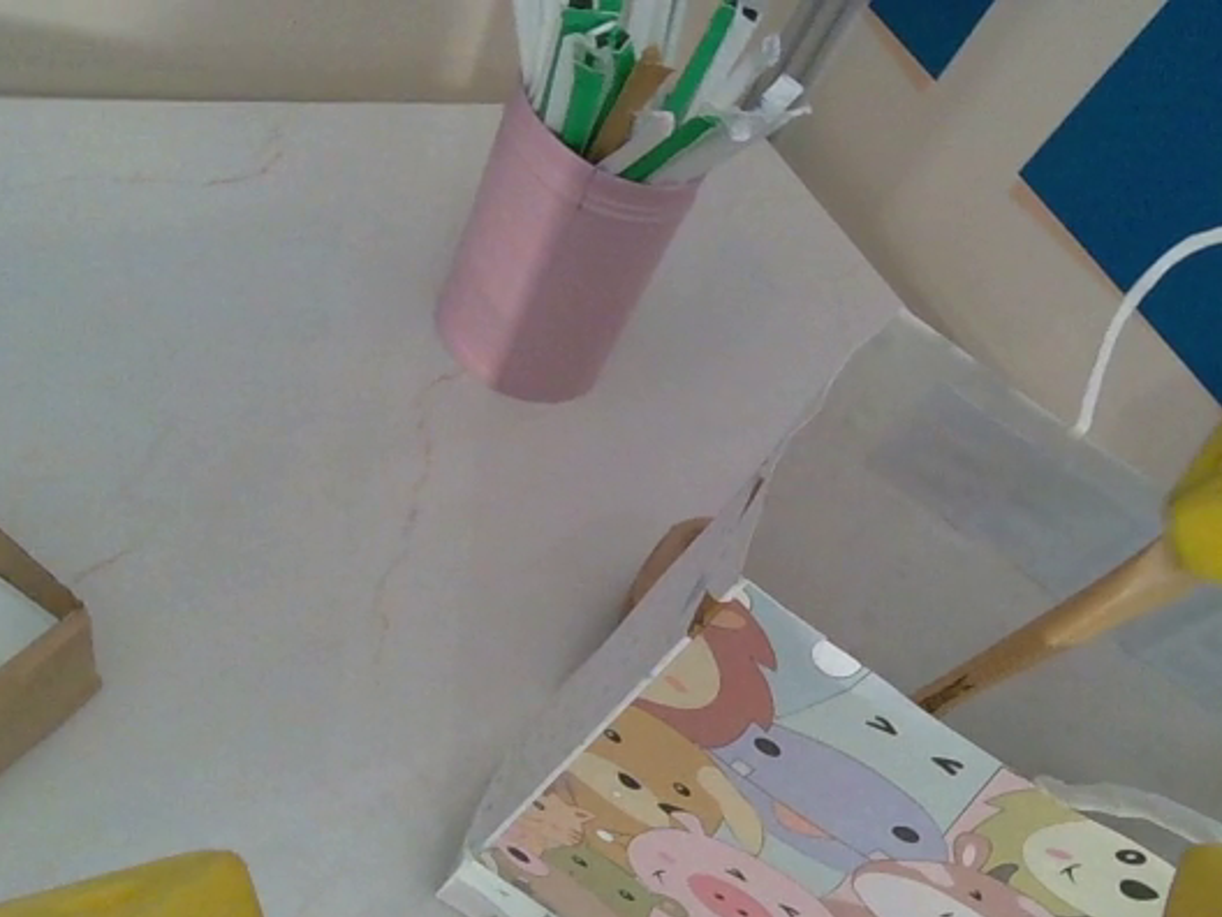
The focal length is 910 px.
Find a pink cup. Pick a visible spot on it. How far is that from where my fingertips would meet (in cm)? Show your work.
Where the fingertips would meet: pixel (710, 893), depth ≈ 9.4 cm
Pink cup: pixel (563, 244), depth ≈ 44.5 cm
Ahead = object depth - fingertip depth = 44.5 - 9.4 = 35.1 cm
Right of the fingertips ≈ -6.6 cm
Down from the fingertips ≈ -18.7 cm
Straight-line distance = sqrt(ahead^2 + right^2 + down^2) = sqrt(35.1^2 + (-6.6)^2 + (-18.7)^2) = 40.3 cm
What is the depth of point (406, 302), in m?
0.53
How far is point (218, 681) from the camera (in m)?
0.37
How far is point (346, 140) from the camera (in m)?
0.58
